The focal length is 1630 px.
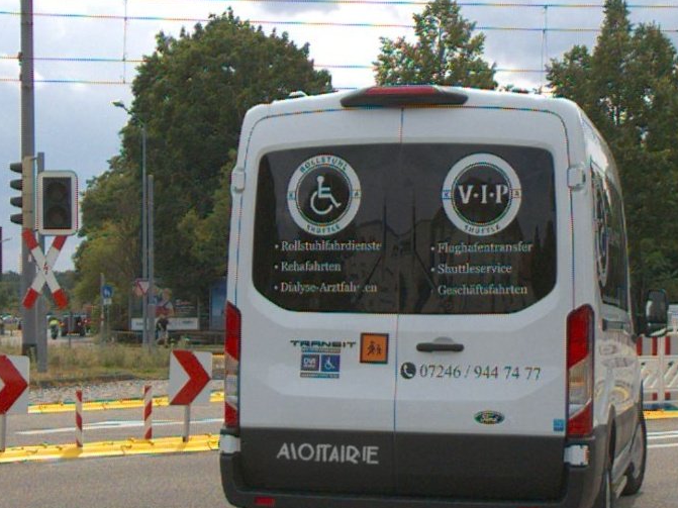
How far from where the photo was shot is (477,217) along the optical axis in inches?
314

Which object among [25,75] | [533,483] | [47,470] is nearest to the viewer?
[533,483]

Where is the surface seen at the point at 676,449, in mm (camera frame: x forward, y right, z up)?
(16039, 3304, -1836)

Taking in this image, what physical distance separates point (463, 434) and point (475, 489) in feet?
0.85

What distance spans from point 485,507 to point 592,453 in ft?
1.89

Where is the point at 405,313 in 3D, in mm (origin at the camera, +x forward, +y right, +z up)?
(8062, 330, -281)

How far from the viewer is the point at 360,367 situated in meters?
8.07

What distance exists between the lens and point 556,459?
7.87 metres

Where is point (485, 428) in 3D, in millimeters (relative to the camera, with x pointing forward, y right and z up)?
(7924, 712, -809)

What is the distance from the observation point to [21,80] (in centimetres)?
3199

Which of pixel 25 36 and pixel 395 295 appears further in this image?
pixel 25 36

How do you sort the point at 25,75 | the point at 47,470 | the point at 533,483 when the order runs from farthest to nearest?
the point at 25,75
the point at 47,470
the point at 533,483

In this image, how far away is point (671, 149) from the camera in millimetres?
55997

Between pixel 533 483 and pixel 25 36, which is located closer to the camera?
pixel 533 483

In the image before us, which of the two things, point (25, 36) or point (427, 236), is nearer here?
point (427, 236)

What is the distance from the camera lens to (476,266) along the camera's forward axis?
26.3 feet

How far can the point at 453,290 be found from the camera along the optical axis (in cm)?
807

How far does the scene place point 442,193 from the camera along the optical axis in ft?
26.2

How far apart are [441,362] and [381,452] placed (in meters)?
0.52

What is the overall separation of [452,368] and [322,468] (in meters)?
0.85

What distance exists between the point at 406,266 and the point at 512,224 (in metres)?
0.56

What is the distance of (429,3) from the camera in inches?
2560

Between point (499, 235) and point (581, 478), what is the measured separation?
118 cm
